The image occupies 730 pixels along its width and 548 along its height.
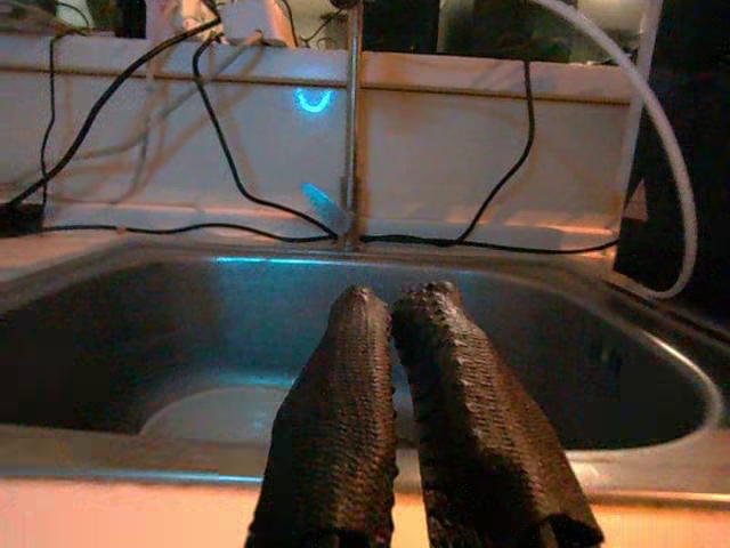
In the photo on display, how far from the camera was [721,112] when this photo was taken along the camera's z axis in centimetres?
35.4

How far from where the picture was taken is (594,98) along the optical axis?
1.802ft

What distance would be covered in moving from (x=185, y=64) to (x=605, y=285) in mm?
528

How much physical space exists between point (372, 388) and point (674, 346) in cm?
32.9

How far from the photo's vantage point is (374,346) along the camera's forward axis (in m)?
0.07

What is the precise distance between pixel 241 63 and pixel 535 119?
36.4 centimetres

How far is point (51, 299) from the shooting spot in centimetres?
37.3

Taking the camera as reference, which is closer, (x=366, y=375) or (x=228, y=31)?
(x=366, y=375)

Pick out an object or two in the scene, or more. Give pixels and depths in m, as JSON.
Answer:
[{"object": "white dish", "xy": [229, 414], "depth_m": 0.427}, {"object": "white hose", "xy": [680, 172], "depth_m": 0.306}, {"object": "tap pipe", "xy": [351, 127], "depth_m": 0.533}]

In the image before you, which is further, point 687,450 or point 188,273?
point 188,273

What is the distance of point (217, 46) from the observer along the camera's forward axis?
0.53 metres

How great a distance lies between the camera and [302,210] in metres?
0.59

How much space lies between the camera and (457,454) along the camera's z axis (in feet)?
0.20

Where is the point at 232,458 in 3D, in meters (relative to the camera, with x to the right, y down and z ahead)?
(-0.047, 0.068, 0.163)

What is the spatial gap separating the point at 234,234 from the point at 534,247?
0.40 metres

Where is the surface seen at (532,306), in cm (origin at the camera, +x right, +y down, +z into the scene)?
(17.5, 4.0, 47.8)

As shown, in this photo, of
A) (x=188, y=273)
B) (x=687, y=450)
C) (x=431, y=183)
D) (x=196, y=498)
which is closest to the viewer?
(x=196, y=498)

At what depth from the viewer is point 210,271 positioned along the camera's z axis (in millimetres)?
517
